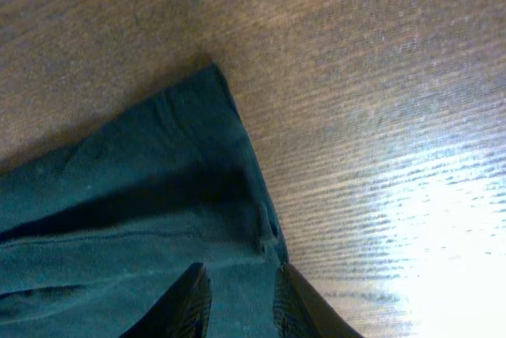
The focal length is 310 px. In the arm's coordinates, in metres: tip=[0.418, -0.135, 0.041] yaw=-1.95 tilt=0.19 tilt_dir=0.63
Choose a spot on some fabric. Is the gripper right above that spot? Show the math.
Fabric: pixel (78, 233)
Where the gripper would land: (257, 215)
Gap right in the picture ~ -0.093 m
Gap up in the picture ~ -0.019 m
Picture right, in the arm's axes = (cos(yaw), sin(yaw)) = (cos(-1.95), sin(-1.95)) = (-0.370, -0.929)
Picture up, in the arm's axes = (-sin(yaw), cos(yaw)) = (0.929, -0.370)
Move = gap right * picture right + gap up * picture up = -0.093 * (-0.370, -0.929) + (-0.019) * (0.929, -0.370) = (0.017, 0.093) m
Goal = tip + move = (0.418, -0.135) + (0.017, 0.093) = (0.435, -0.042) m
Distance to move = sqrt(0.017**2 + 0.093**2) = 0.095 m
Lined up (within 0.02 m)? 0.095 >= 0.02, so no
